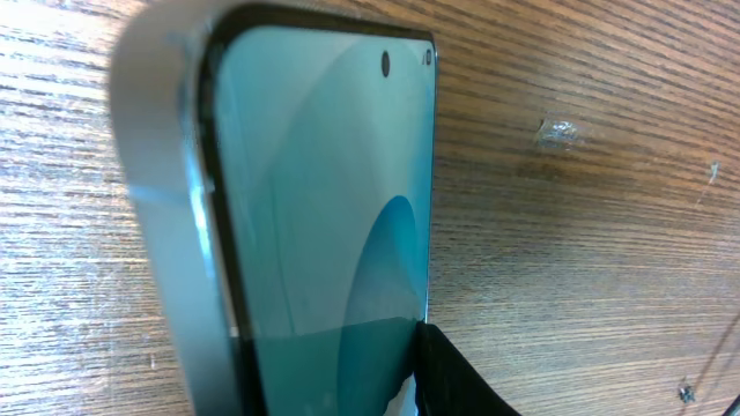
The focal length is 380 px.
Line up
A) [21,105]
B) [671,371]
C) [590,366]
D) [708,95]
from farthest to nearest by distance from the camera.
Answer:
1. [671,371]
2. [590,366]
3. [708,95]
4. [21,105]

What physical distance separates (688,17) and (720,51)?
0.82 inches

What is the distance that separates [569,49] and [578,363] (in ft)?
0.400

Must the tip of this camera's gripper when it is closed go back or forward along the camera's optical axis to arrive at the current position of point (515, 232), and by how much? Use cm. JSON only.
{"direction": "forward", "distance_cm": 1.8}

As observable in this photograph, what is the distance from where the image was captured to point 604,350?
15.4 centimetres

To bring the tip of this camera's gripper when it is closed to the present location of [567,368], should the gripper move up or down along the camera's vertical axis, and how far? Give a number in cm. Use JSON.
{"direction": "down", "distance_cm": 3.0}

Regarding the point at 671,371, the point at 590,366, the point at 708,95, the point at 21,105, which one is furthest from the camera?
the point at 671,371

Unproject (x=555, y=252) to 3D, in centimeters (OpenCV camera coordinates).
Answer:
(6.0, 1.4, 12.2)

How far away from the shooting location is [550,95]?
10.0cm

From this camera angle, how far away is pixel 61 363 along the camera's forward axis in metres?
0.081

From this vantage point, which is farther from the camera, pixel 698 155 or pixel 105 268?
pixel 698 155

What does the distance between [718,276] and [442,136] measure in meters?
0.162

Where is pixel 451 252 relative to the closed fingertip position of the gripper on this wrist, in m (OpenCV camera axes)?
(0.024, -0.021, 0.012)

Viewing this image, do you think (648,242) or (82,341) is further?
(648,242)

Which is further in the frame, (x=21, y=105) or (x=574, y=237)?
(x=574, y=237)

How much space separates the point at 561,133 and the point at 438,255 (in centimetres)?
4.9

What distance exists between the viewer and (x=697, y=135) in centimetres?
12.7

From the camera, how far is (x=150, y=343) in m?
0.086

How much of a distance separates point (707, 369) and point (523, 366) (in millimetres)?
135

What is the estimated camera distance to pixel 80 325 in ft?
0.260

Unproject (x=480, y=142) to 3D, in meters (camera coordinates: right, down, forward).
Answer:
(0.028, -0.017, 0.097)

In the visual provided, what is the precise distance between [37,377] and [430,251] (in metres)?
0.095

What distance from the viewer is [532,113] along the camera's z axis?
10.0 centimetres

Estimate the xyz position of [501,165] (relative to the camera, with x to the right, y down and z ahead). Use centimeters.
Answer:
(3.6, -1.2, 10.2)

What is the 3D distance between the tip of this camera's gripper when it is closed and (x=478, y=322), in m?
0.044

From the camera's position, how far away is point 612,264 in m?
0.135

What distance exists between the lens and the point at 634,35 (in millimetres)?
103
